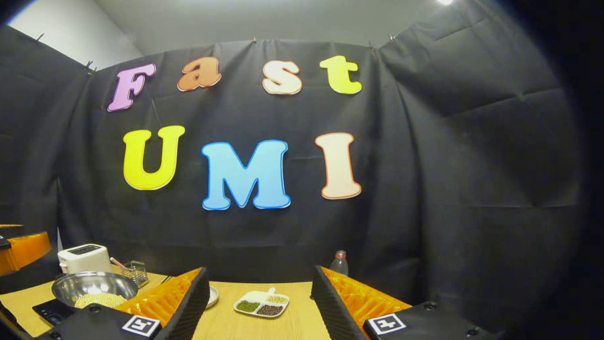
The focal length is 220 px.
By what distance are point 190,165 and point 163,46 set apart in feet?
6.500

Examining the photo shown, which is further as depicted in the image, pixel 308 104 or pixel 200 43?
pixel 200 43

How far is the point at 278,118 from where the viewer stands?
90.9 cm

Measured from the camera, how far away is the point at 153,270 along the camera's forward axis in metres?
0.700

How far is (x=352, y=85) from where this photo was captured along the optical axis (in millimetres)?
992

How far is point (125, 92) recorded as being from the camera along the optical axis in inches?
31.97

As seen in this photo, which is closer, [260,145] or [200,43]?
[260,145]

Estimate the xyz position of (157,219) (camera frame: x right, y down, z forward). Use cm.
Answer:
(-61.5, 24.2, 74.9)

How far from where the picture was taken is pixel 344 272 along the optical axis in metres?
0.566

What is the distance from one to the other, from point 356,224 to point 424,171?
385 millimetres

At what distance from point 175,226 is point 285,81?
90.8cm

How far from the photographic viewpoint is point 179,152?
0.818 m

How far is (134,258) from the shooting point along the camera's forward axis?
2.250 ft

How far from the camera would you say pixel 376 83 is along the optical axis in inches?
39.61

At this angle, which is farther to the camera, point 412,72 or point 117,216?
point 412,72

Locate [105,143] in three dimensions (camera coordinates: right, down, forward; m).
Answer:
(-0.972, -0.177, 0.737)

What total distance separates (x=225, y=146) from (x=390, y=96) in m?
0.836

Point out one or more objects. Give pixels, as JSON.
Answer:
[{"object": "small wire rack", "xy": [135, 272]}, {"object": "cooktop", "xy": [49, 312]}]
